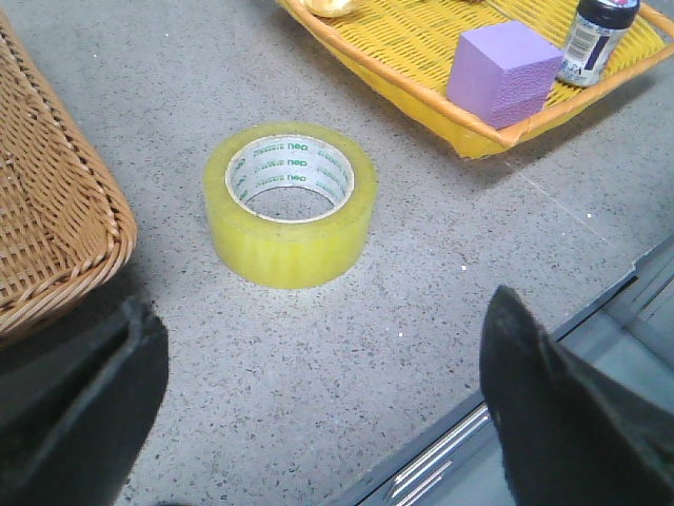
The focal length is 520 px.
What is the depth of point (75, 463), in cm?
7.4
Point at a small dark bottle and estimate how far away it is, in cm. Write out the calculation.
Position in the image: (597, 40)
Edge pixels: (570, 31), (616, 46)
Apparent size = √((616 - 570)² + (46 - 31)²) = 48 px
True size ≈ 4.1 cm
Depth = focal length × true size / apparent size = 520 × 4.1 / 48 = 44.4 cm
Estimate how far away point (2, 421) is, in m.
0.064
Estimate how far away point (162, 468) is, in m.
0.256
